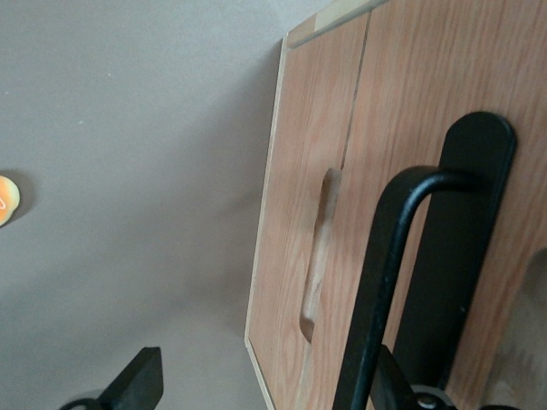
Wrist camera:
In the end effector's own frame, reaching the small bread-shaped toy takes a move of 21.5 cm left, 5.8 cm up and 13.2 cm forward.
